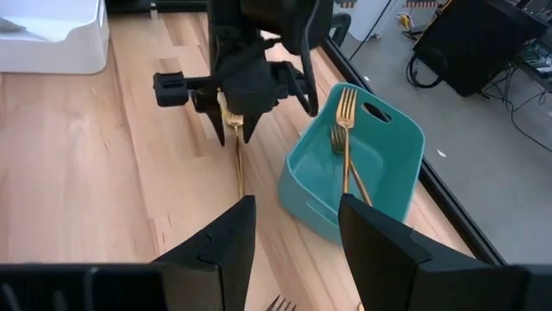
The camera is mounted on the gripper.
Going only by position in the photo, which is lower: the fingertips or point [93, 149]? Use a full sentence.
The fingertips are lower in the photo.
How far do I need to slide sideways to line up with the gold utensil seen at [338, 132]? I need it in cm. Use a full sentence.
The lateral move that lines the hand up with the gold utensil seen at [338, 132] is 8.6 cm right.
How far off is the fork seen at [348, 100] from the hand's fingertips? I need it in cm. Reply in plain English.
Straight-line range from the fingertips to the fork seen at [348, 100]: 32.9 cm.
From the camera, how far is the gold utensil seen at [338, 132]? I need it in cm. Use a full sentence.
In camera coordinates, the gold utensil seen at [338, 132] has a depth of 42.1 cm.
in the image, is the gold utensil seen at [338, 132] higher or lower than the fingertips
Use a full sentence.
The gold utensil seen at [338, 132] is higher in the image.
